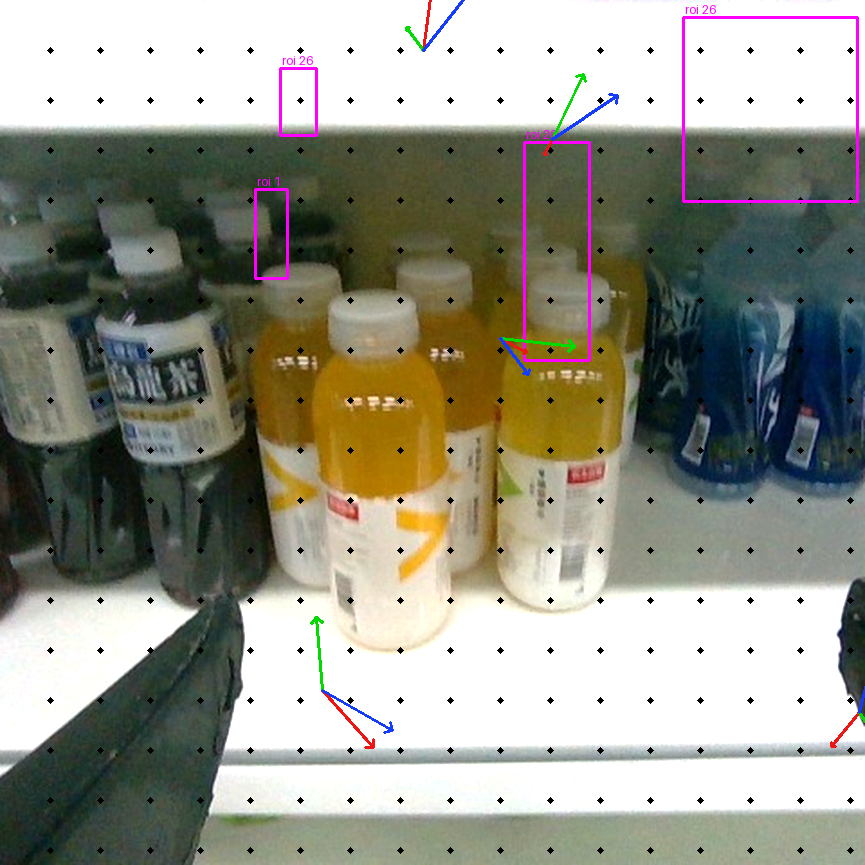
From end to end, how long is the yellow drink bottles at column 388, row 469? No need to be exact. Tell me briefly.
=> Probably 7 in.
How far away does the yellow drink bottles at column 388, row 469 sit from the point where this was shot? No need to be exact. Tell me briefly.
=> Looks like 13 in.
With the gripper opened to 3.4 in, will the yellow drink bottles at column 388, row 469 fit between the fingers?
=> Yes
